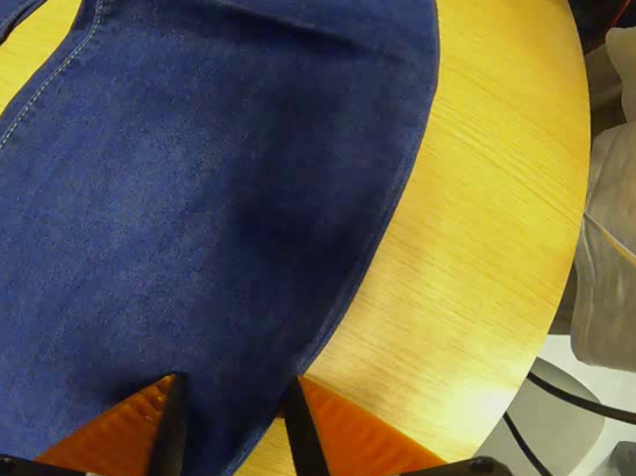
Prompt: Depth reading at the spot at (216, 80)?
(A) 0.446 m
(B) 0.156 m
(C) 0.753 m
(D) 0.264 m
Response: B

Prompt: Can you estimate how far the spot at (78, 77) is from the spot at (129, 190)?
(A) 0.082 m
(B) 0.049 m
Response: A

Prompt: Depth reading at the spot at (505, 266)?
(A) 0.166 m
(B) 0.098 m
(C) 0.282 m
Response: A

